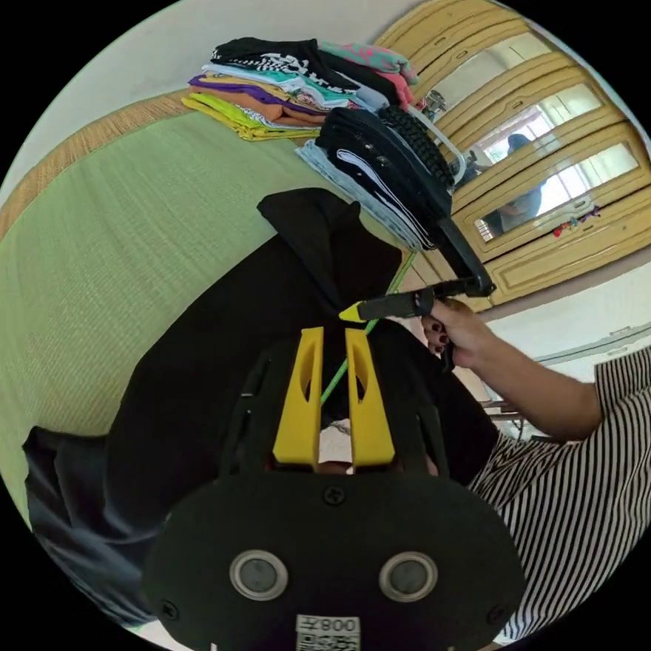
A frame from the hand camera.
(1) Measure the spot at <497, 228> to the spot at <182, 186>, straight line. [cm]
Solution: 195.3 cm or so.
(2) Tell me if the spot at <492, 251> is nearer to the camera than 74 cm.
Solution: No.
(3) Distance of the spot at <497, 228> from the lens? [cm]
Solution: 120.9 cm.
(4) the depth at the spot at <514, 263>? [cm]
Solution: Its depth is about 128.9 cm.
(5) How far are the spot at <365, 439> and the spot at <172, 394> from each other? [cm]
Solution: Close to 28.1 cm.
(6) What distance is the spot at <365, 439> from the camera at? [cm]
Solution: It's 6.5 cm away.
